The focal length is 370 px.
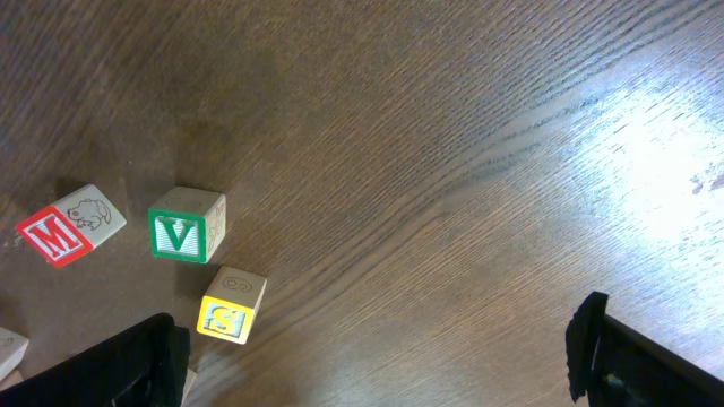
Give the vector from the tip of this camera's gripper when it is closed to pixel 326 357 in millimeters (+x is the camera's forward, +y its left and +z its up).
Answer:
(176, 24, -80)

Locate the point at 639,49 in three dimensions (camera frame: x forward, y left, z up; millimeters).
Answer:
(176, -136, 74)

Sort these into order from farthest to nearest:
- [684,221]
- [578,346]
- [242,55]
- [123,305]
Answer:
1. [123,305]
2. [684,221]
3. [242,55]
4. [578,346]

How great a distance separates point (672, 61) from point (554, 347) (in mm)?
194

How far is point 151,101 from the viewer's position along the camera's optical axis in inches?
7.56

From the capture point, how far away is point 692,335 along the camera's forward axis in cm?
25.5

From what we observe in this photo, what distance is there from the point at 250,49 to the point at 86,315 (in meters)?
0.224

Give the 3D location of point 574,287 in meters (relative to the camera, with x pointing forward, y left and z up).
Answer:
(0.239, -0.141, -0.056)

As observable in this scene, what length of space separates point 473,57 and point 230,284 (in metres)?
0.187

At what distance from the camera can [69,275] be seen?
0.797 feet

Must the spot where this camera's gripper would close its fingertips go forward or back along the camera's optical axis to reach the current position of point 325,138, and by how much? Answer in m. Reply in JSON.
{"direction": "forward", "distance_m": 0.104}

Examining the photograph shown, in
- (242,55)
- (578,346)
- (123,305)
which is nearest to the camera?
(578,346)

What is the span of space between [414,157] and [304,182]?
0.208 feet

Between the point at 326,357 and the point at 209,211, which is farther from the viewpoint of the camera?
the point at 326,357

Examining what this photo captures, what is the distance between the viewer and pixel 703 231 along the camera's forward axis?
21.9cm

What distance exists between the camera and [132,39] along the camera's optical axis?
17.9 cm

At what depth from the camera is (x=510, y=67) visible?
0.594ft

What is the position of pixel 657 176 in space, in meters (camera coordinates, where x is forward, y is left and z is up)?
(0.204, -0.168, 0.015)

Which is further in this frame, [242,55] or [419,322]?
[419,322]

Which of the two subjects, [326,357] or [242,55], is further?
[326,357]

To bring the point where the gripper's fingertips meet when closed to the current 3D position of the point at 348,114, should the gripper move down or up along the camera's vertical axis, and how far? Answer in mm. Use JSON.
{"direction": "up", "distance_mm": 81}

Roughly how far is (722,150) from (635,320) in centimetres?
12.2

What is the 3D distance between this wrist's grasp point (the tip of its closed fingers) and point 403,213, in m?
0.128

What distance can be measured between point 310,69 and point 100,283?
203 millimetres

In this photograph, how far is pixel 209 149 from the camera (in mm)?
203

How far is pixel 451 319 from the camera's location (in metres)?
0.252

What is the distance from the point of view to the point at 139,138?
201 mm
